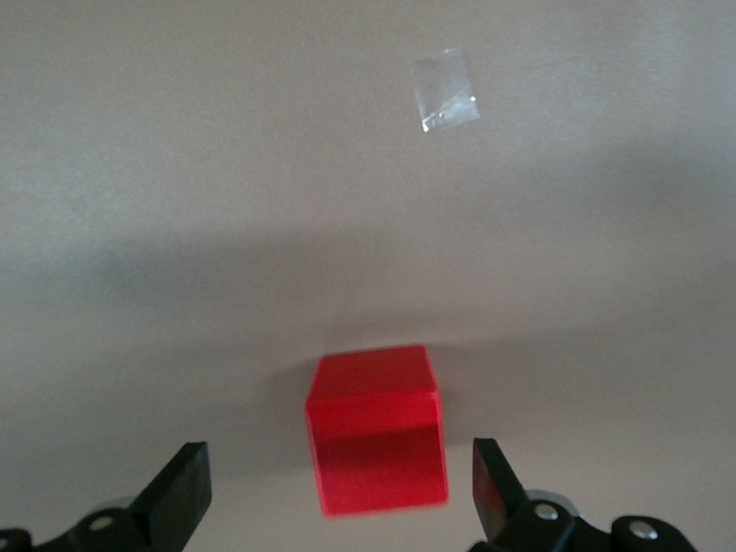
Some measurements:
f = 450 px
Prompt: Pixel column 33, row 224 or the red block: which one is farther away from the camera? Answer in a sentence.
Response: I'd go with pixel column 33, row 224.

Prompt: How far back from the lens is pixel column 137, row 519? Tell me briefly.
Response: Depth: 11.1 centimetres.

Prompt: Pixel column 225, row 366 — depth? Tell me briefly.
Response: Estimated at 20.3 centimetres.

